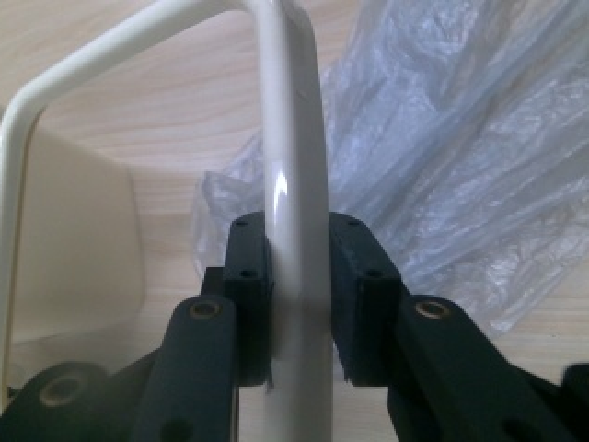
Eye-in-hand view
Q: Looking at this photo, what's the depth of the spot at column 420, row 279? Measure in m. Answer in a sentence.
A: I'd say 0.255 m.
Q: Which has the lower depth value, the spot at column 578, row 302 or the spot at column 497, row 19? Answer in a sentence.
A: That's the spot at column 578, row 302.
Q: The spot at column 472, row 23 and the spot at column 2, row 63: which one is nearer to the camera? Answer in a sentence.
A: The spot at column 472, row 23 is closer.
Q: Estimate depth: the spot at column 536, row 175. Measure in m. Tell me briefly.
A: About 0.246 m from the camera.
Q: Find the depth of the spot at column 451, row 317. Measure in m. Tell me briefly.
A: Depth: 0.072 m.
